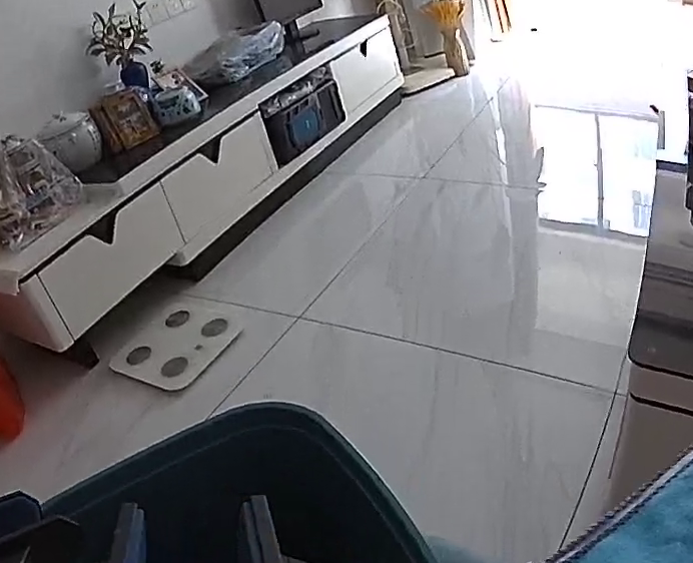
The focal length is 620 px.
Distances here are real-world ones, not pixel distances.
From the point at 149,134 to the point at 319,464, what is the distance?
1499 mm

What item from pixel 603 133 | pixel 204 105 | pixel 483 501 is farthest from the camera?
pixel 603 133

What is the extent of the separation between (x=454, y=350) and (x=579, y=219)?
0.651m

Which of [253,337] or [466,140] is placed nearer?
[253,337]

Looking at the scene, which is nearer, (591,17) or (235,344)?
(235,344)

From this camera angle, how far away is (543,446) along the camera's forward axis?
3.436 ft

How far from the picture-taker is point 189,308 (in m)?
1.590

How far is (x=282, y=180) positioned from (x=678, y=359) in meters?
1.494

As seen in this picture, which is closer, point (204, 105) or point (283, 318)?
point (283, 318)

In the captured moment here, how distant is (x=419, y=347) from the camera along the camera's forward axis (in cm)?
133.0

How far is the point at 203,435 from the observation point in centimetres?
32.2

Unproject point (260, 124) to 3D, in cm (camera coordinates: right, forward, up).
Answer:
(-24.3, 183.6, 48.1)

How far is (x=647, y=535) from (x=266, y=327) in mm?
1338

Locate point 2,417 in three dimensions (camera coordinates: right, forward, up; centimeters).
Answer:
(-79.0, 124.1, -30.6)

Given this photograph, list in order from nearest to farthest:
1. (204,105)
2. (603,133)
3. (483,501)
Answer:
(483,501) → (204,105) → (603,133)

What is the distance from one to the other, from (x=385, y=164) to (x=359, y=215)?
0.358m

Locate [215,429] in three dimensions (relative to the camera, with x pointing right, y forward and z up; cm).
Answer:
(-7.0, 32.3, -8.0)

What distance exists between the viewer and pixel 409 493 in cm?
100.9

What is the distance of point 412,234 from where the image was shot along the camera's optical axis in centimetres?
172.6

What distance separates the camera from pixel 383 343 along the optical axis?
1.355 m

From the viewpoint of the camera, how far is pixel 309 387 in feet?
4.174

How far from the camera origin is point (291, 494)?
0.325 metres

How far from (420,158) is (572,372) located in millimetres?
1138
